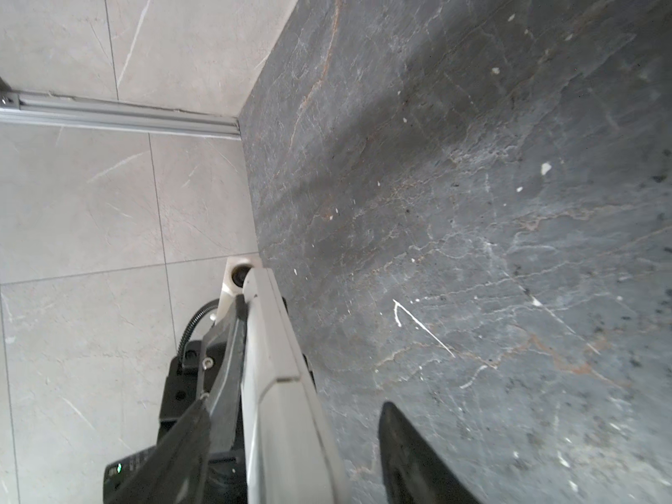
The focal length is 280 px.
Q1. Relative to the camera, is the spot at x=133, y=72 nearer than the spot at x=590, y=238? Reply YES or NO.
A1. NO

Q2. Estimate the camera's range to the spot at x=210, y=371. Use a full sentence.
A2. From the viewpoint of this photo, the spot at x=210, y=371 is 15.9 centimeters away.

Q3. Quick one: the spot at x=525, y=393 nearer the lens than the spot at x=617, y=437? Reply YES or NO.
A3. NO

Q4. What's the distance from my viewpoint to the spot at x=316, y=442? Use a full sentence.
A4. As far as I can tell, the spot at x=316, y=442 is 7.0 centimeters from the camera.

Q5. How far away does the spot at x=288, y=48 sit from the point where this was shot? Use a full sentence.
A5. As far as I can tell, the spot at x=288, y=48 is 39.8 centimeters from the camera.

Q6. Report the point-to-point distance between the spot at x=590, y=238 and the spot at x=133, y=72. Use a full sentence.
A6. Between the spot at x=590, y=238 and the spot at x=133, y=72, the distance is 62.2 centimeters.

